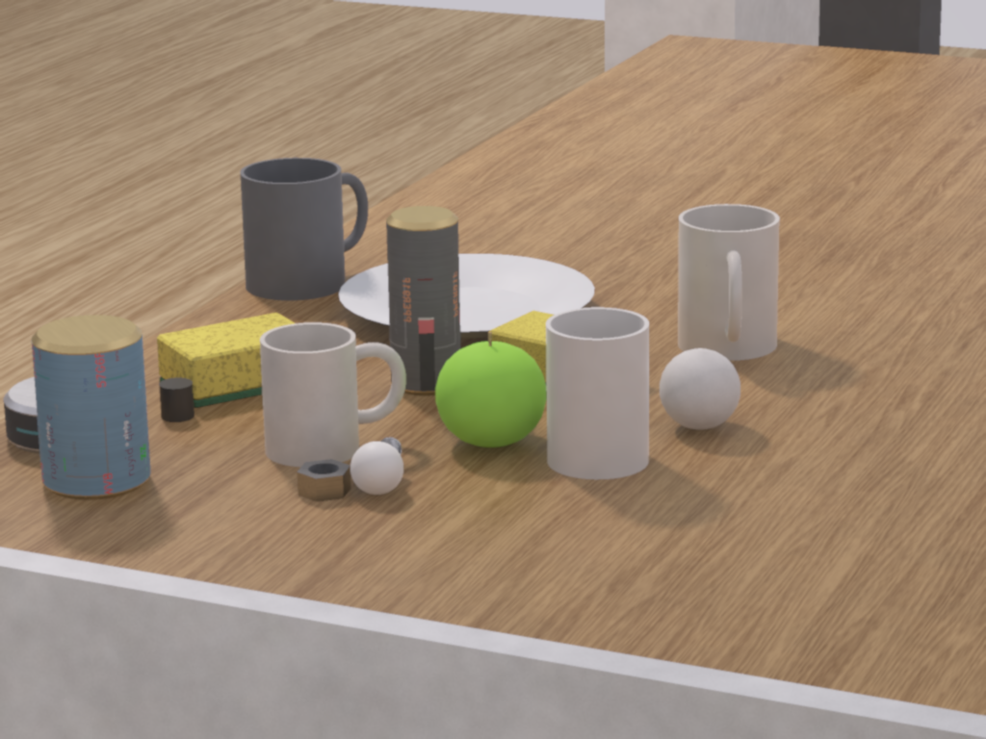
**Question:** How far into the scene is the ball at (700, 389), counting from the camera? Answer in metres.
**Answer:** approx. 1.91 metres

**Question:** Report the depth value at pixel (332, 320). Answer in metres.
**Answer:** approx. 2.19 metres

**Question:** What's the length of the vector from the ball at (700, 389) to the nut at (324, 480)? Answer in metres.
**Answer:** approx. 0.28 metres

